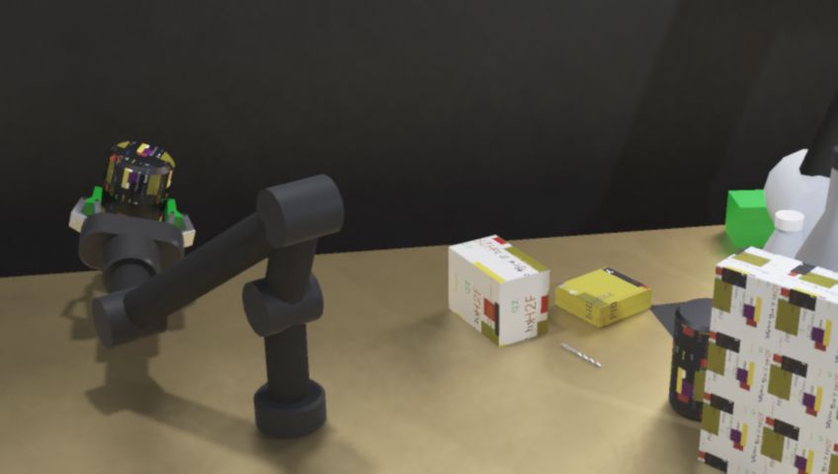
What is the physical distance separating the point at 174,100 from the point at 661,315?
757 millimetres

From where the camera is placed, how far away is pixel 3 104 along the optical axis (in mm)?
1707

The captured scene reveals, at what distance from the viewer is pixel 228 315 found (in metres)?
1.49

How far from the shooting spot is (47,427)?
1269mm

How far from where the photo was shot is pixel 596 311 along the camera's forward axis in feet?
4.73

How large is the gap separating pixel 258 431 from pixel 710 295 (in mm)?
607

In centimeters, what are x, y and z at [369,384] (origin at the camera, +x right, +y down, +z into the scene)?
(-5.5, 16.3, 133.7)

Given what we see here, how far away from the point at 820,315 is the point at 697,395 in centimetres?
22.8

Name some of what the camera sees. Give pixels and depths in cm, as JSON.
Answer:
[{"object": "jar", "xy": [136, 181], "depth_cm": 146.5}, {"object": "cube", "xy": [748, 218], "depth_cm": 163.2}]

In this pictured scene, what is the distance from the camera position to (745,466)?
1.15m

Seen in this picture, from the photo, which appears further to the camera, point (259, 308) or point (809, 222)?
point (809, 222)

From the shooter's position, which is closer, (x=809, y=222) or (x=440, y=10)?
(x=809, y=222)

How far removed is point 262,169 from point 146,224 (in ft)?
1.33

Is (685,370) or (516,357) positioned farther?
(516,357)

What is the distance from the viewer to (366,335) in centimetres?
144.0

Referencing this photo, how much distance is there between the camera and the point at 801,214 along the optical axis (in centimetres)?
133.2

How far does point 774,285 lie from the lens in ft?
3.51

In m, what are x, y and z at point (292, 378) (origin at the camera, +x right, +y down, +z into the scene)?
(-0.129, 0.144, 1.227)
